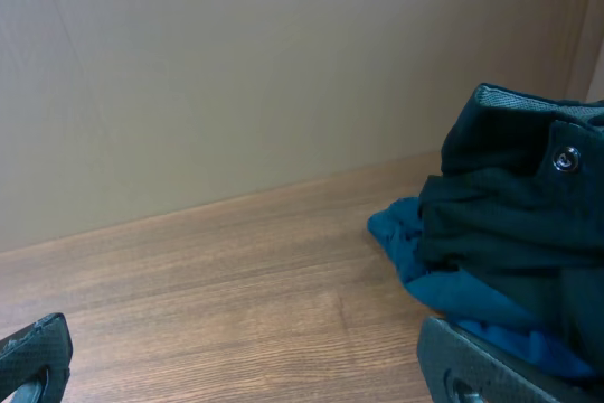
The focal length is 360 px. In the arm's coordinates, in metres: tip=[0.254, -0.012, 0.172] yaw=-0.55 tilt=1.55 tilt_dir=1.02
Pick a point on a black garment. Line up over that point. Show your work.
Black garment: pixel (518, 202)
Spot straight below the gripper: below the image
Gap right in the image ≈ 0.153 m
Gap up in the image ≈ 0.128 m
Image right, in the arm's axes = (cos(yaw), sin(yaw)) = (cos(-0.55), sin(-0.55)) = (0.853, -0.523)
Image up, in the arm's axes = (-sin(yaw), cos(yaw)) = (0.523, 0.853)
Move = gap right × image right + gap up × image up = 0.153 × (0.853, -0.523) + 0.128 × (0.523, 0.853) = (0.197, 0.029) m
Goal = tip + move = (0.254, -0.012) + (0.197, 0.029) = (0.451, 0.017) m
Length of the move = √(0.197² + 0.029²) = 0.199 m
Lined up before moving (within 0.02 m)? 0.199 ≥ 0.02, so no
